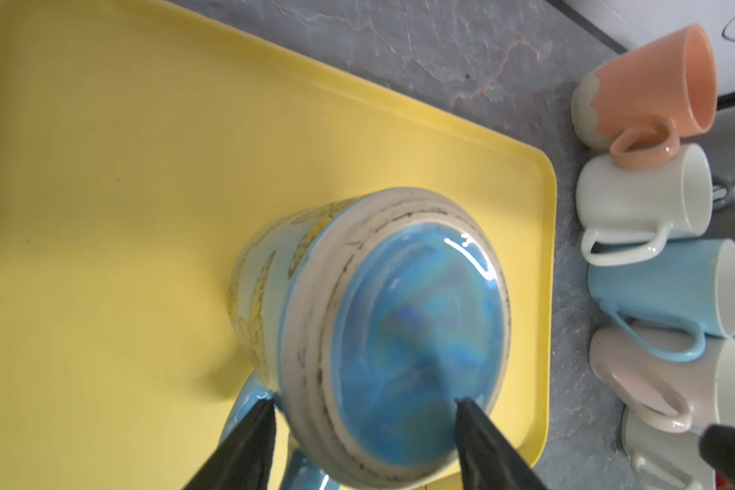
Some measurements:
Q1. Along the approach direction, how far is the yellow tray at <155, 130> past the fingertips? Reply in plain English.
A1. The fingertips would draw even with the yellow tray at <155, 130> after a forward move of 9.8 centimeters.

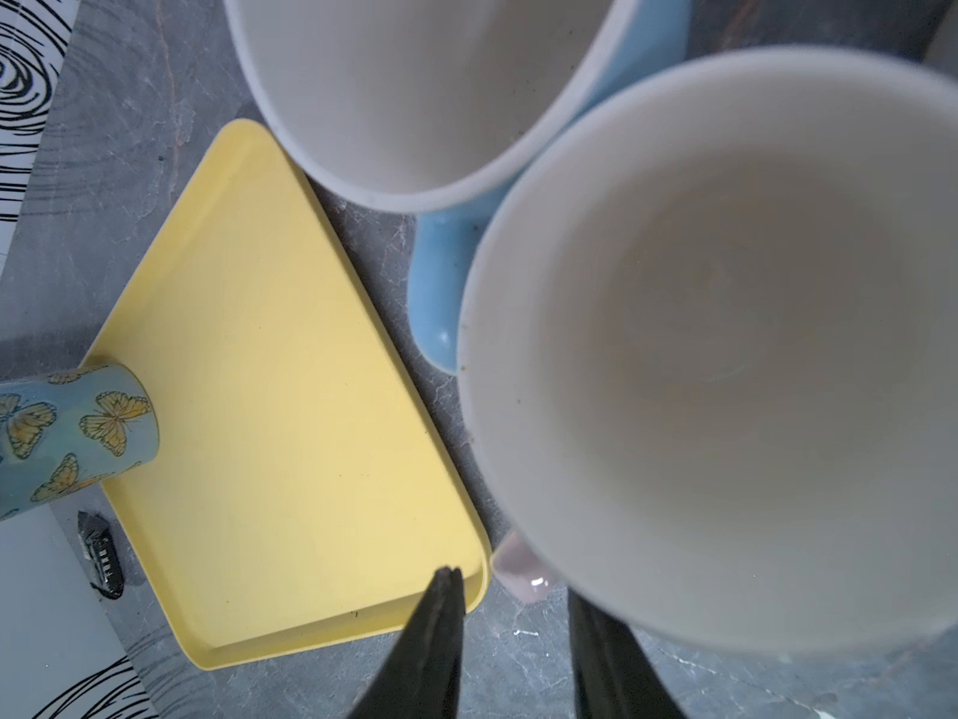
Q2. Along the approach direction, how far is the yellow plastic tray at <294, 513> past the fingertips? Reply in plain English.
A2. The fingertips would draw even with the yellow plastic tray at <294, 513> after a forward move of 14.0 centimeters.

